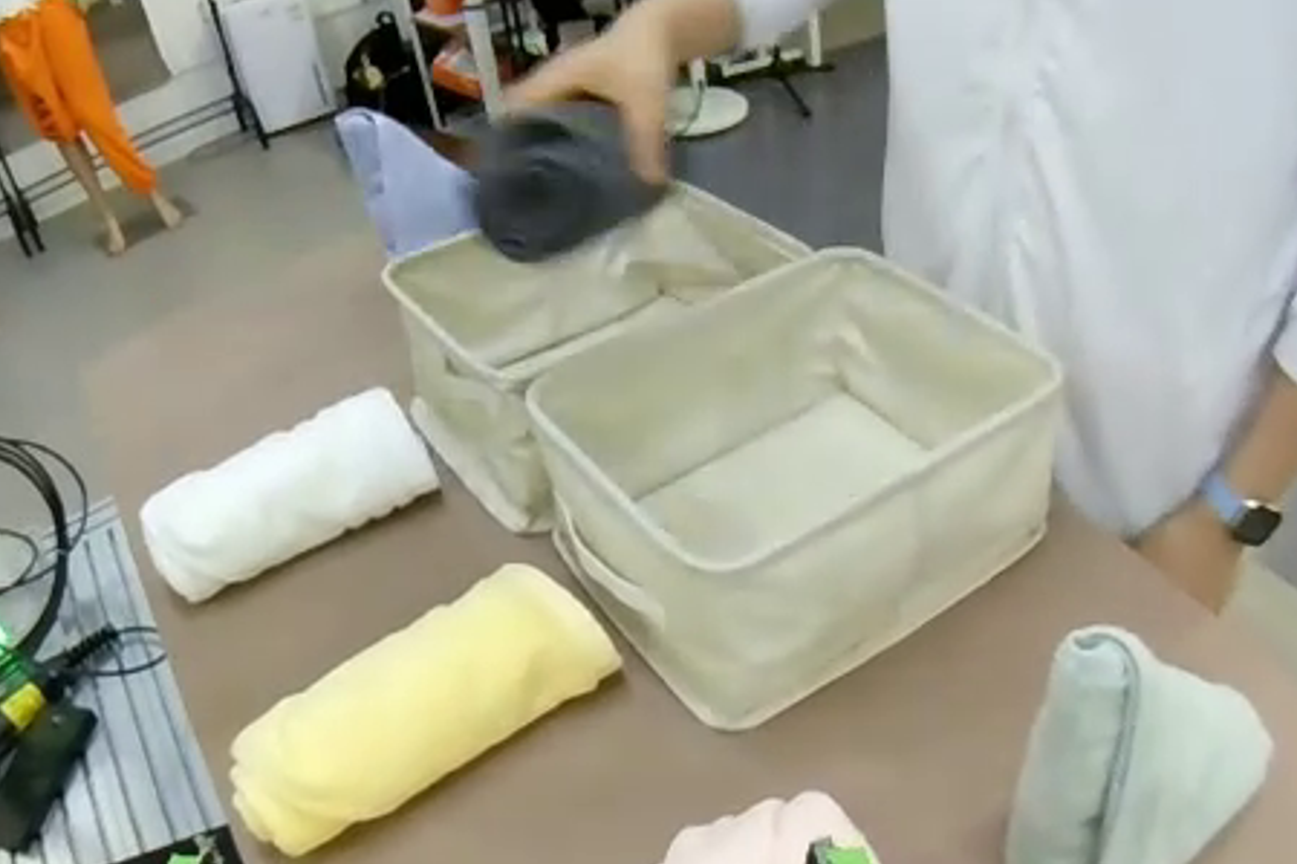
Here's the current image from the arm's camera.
What vertical direction in the picture is the white towel at (342, 469) from the yellow towel at (431, 697), up or down?
Answer:
Up
Based on the image, is the yellow towel at (431, 697) more than 20 centimetres across?
Answer:
No
Compared with 20 centimetres, is the white towel at (342, 469) wider?
Answer:
No
